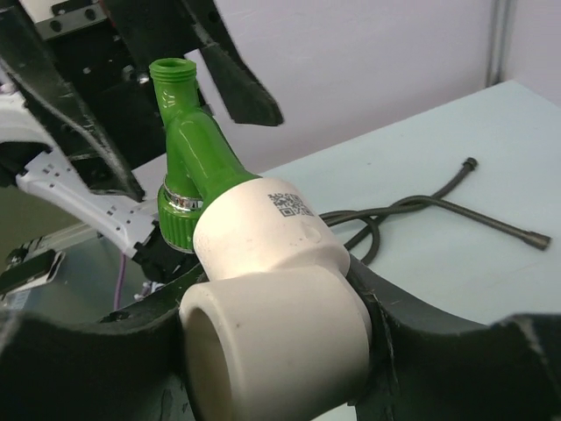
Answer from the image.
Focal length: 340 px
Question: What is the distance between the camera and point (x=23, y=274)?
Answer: 80.7 centimetres

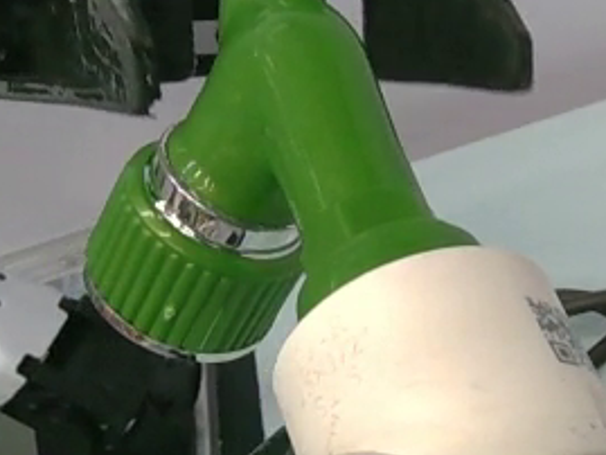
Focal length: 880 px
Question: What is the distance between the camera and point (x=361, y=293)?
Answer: 9.9 centimetres

